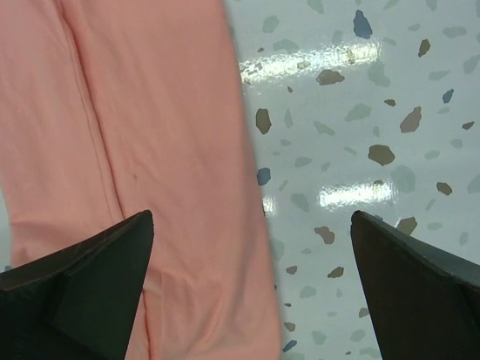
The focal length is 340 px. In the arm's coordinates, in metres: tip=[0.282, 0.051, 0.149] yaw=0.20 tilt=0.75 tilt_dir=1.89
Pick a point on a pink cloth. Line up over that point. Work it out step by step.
Pink cloth: at (103, 66)
Spot straight below the gripper: (271, 177)
Gap right in the image ≈ -0.140 m
Gap up in the image ≈ 0.092 m
Image right, in the arm's axes = (cos(yaw), sin(yaw)) = (cos(0.20), sin(0.20)) = (0.980, 0.199)
Image up, in the arm's axes = (-sin(yaw), cos(yaw)) = (-0.199, 0.980)
Move = gap right · image right + gap up · image up = -0.140 · (0.980, 0.199) + 0.092 · (-0.199, 0.980) = (-0.156, 0.062) m
Target = tip + move = (0.282, 0.051) + (-0.156, 0.062) = (0.126, 0.113) m
Distance to move = √((-0.156)² + 0.062²) = 0.168 m
Lined up before moving (within 0.02 m)? 0.168 ≥ 0.02, so no
